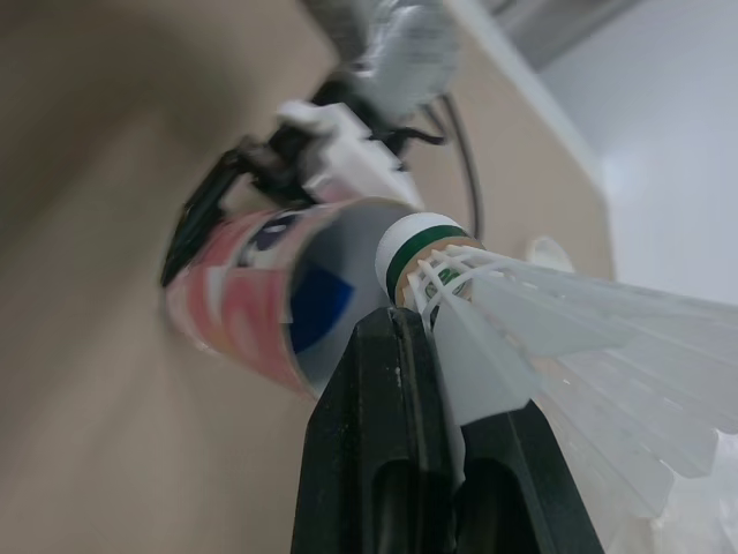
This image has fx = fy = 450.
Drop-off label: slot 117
Say the depth of pixel (420, 379). Tell me briefly.

Looks like 6.7 centimeters.

what is distance of pixel (173, 352) to the camera
Tell me briefly.

Around 23.5 centimeters.

Not the pixel distance, the real one: how far is pixel (311, 217) from pixel (375, 61)? Answer in a sentence.

My estimate is 13.4 centimeters.

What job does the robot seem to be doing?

Putting a shuttlecock into or taking it out of a tube

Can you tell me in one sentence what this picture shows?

A black gripper holds a white shuttlecock near an open pink and white cylindrical container, which another blurry gripper seems to be holding over a beige surface.

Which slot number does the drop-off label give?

Slot 117

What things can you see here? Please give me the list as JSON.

["white shuttlecock", "black gripper fingers", "pink and white cylindrical container", "second robotic gripper", "dark cable", "beige surface"]

Camera distance of the cork at (420, 248)? Tell me briefly.

Depth: 10.0 centimeters.

